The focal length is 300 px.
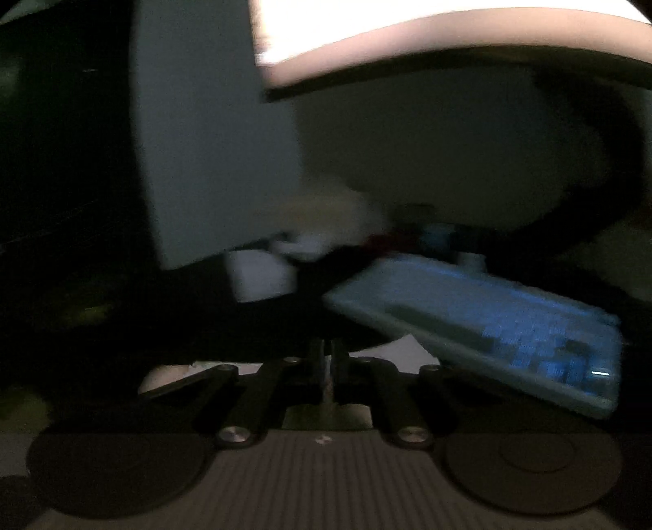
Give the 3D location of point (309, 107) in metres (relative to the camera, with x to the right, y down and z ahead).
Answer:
(-0.037, -0.427, 0.692)

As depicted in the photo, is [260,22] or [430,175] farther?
[430,175]

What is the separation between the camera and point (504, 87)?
37.5cm

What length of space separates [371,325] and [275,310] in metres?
0.127

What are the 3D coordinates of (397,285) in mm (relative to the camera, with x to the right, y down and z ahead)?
(86, 10, 356)

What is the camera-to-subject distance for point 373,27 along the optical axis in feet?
0.773

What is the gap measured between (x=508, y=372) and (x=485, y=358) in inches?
0.97

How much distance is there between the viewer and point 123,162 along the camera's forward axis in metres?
0.973

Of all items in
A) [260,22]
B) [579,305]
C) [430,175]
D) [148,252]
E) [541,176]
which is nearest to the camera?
[579,305]

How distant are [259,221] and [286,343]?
0.590 m

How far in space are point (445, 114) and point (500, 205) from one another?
0.193 m

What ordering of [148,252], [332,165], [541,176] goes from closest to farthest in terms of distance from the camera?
[541,176]
[332,165]
[148,252]

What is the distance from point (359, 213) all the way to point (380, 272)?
15.1 centimetres

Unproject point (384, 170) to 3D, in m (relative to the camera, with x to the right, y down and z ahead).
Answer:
(0.126, -0.224, 0.612)

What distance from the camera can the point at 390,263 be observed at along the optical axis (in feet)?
1.343

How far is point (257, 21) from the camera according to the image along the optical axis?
31.3 centimetres

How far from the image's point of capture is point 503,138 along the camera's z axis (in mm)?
417

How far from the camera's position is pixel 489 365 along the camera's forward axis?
0.740ft

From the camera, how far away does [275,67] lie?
0.335 metres

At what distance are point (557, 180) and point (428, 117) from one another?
0.263 metres

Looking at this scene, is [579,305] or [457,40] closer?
[457,40]

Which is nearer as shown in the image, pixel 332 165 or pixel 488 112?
pixel 488 112

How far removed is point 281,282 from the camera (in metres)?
0.416
